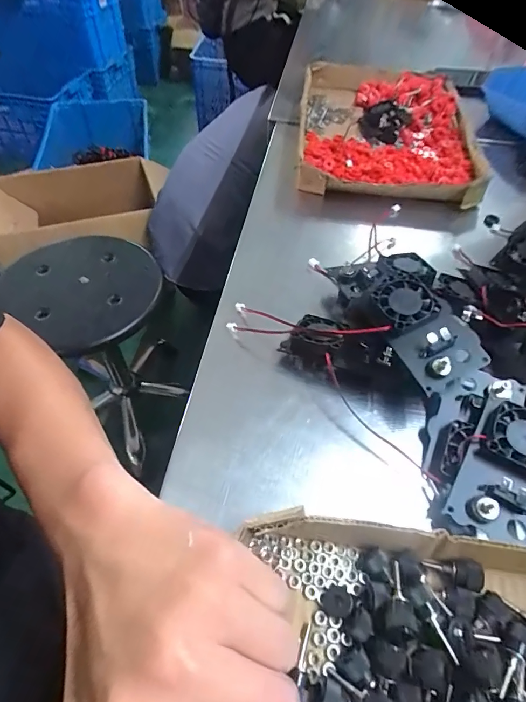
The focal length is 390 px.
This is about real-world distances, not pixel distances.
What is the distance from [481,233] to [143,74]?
2518 millimetres

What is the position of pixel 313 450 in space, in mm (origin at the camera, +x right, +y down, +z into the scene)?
(43, 84, 330)

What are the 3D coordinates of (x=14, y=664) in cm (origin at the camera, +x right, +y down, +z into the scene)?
(-19.7, 24.9, 31.1)

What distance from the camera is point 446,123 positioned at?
1.652 feet

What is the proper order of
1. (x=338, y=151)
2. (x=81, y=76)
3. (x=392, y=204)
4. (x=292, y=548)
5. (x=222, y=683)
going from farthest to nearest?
1. (x=81, y=76)
2. (x=338, y=151)
3. (x=392, y=204)
4. (x=292, y=548)
5. (x=222, y=683)

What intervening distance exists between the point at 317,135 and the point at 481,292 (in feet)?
1.096

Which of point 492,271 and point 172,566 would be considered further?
point 492,271

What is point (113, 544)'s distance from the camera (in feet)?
0.551

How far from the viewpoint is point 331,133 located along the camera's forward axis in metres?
0.540

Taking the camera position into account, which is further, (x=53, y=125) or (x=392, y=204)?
(x=53, y=125)

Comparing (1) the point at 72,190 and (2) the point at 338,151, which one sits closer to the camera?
(2) the point at 338,151

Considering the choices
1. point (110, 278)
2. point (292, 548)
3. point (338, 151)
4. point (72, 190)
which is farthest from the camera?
point (72, 190)

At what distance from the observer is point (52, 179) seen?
148.6 centimetres

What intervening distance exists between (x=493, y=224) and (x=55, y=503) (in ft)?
1.525

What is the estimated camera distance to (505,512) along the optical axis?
0.235 meters

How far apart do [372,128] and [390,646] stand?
0.546 metres

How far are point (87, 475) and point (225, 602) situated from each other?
95 millimetres

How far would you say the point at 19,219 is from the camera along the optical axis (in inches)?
46.41

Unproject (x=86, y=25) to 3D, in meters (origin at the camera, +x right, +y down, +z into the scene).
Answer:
(-0.750, -1.383, 1.667)

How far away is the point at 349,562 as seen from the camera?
0.751ft

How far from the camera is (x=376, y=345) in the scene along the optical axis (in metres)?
0.292

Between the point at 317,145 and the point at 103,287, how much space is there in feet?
1.571

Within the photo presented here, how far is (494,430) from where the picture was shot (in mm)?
253
